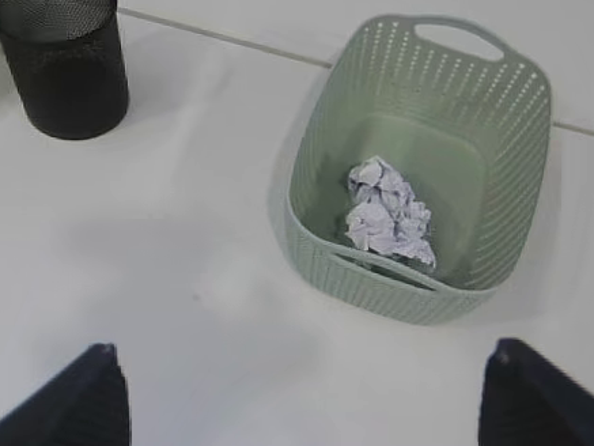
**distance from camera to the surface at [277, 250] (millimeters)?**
Approximately 487mm.

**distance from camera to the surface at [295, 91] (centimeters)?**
Approximately 56.5cm.

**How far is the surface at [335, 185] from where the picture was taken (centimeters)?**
Approximately 51.7cm.

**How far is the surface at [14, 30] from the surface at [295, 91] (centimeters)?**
Approximately 21.8cm.

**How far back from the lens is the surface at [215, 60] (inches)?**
Approximately 22.6in.

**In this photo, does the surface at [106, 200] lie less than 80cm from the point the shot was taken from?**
Yes.

